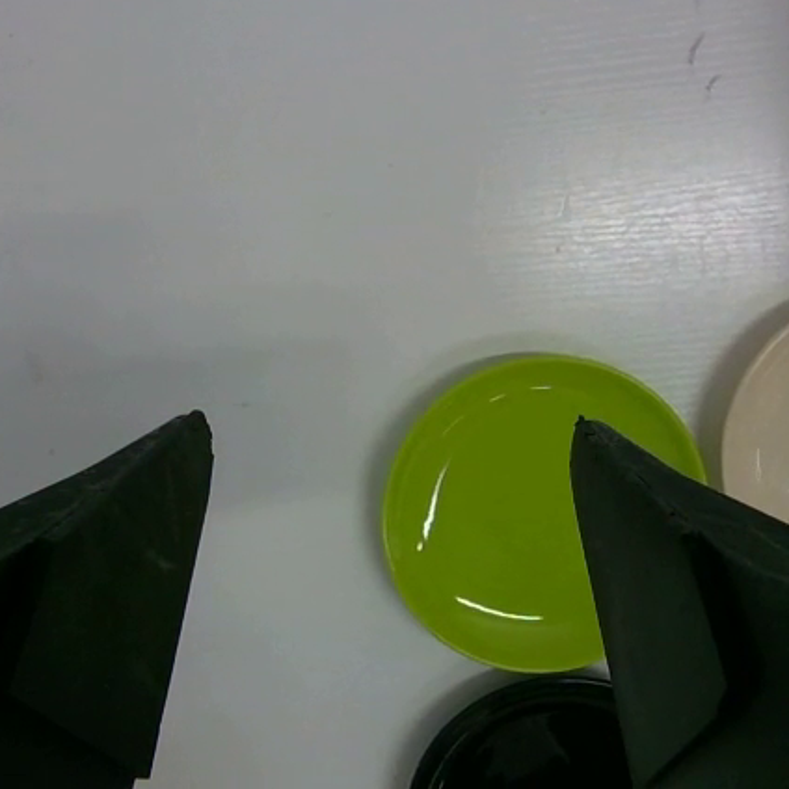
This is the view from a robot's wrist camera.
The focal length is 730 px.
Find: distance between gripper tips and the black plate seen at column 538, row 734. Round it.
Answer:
27 cm
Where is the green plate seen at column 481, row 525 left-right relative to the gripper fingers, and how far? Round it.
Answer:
right: 3 cm
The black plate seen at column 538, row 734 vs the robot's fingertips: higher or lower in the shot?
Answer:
lower
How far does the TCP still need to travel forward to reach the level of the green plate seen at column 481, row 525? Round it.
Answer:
7 cm
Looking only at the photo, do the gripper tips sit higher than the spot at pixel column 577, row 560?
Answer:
yes
